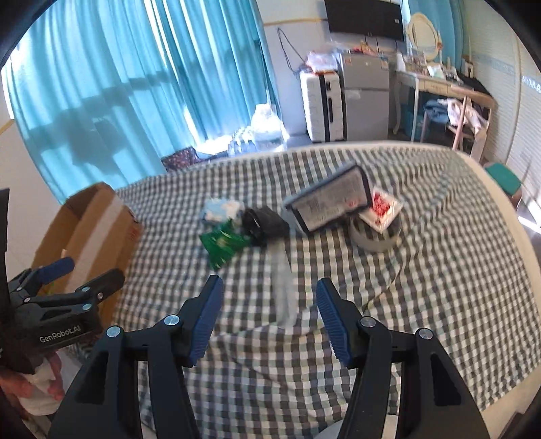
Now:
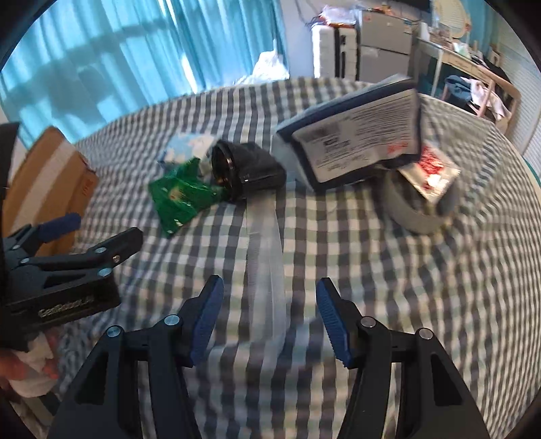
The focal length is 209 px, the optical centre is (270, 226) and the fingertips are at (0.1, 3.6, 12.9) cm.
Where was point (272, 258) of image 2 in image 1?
[285, 276]
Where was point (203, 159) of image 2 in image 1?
[235, 218]
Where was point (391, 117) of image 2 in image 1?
[348, 185]
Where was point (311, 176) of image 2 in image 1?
[304, 227]
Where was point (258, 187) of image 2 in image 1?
[273, 235]
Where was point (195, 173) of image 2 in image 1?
[231, 228]
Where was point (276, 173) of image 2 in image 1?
[284, 226]
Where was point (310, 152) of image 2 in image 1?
[302, 213]
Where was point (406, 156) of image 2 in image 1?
[361, 207]
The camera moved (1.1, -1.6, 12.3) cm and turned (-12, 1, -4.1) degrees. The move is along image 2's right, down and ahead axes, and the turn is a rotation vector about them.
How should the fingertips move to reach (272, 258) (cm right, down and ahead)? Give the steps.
In image 1: (285, 276)
Lens distortion: small
Without the rotation = (285, 276) rotated by (12, -1, 4.1) degrees = (279, 232)
Parallax in y = 232 - 258 = -26 px
Pixels from centre = 232 - 226 = 6 px
Depth = (focal length * move down - pixels from centre * move ahead) / parallax = (209 * (-1.6) - 6 * 12.3) / (-26) = (-334.4 - 73.8) / (-26) = -408.2 / (-26) = 15.7 cm
Right of the camera = (x - centre x) * depth / focal length = (272 - 270) * 15.7 / 209 = 0.2 cm
Down from the camera = (y - centre y) * depth / focal length = (258 - 226) * 15.7 / 209 = 2.4 cm
From the fingertips = (right, down, depth) - fingertips = (0.2, 2.4, 15.7) - (0.1, 3.6, 12.9) = (0.1, -1.2, 2.8) cm
Between the fingers? no
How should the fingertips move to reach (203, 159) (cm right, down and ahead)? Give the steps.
In image 1: (235, 218)
Lens distortion: too large to triangulate
Estimated depth: about 21.2 cm
Right of the camera: about -7.3 cm
Down from the camera: about -7.3 cm
From the fingertips = (right, down, depth) - fingertips = (-7.3, -7.3, 21.2) - (0.1, 3.6, 12.9) = (-7.4, -10.9, 8.3) cm
Between the fingers? no
